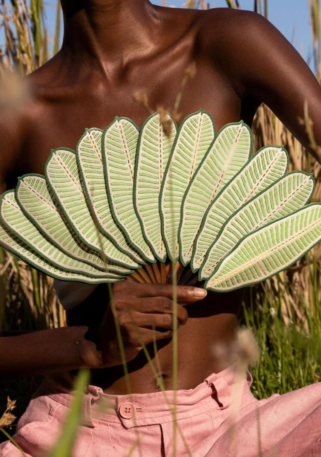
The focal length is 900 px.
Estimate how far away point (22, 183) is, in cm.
125.9
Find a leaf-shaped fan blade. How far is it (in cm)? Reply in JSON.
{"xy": [182, 173], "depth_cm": 122.7}
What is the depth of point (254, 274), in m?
1.21
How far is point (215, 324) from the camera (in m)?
1.33
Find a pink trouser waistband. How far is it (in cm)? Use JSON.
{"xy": [155, 402], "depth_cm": 128.5}
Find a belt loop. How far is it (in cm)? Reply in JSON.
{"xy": [88, 405], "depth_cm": 130.4}
